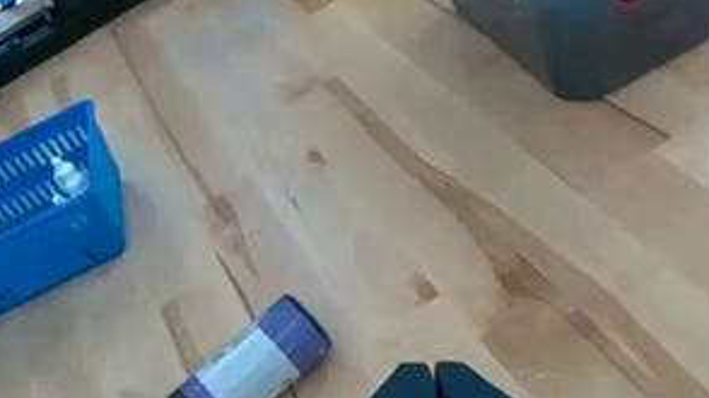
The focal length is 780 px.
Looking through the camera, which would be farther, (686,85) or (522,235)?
(686,85)

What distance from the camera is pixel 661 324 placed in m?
0.326

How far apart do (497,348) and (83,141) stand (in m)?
0.331

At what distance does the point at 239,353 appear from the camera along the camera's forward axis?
1.173ft

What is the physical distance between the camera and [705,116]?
402 millimetres

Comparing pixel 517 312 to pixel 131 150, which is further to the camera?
pixel 131 150

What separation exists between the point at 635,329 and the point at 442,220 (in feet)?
0.408

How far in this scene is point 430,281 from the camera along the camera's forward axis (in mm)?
392

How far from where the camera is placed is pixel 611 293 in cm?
34.7

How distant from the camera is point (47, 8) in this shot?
2.528 ft

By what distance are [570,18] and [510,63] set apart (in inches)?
3.74

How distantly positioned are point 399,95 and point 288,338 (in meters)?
0.212

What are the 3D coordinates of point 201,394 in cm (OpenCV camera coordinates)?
(-6.9, 8.9, 35.0)

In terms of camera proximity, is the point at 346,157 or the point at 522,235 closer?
the point at 522,235

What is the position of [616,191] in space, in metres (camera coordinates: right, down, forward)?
(0.131, -0.003, 0.389)

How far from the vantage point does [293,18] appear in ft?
2.111

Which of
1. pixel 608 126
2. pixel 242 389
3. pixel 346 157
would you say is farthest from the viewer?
pixel 346 157

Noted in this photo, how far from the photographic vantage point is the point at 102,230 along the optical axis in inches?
19.12

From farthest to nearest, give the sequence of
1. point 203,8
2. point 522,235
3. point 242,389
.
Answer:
point 203,8 > point 522,235 > point 242,389

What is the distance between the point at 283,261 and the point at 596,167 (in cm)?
17.8

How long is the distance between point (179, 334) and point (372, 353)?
0.122 metres

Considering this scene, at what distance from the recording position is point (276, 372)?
35.6 cm

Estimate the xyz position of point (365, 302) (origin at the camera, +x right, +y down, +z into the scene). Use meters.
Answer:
(0.006, 0.054, 0.398)
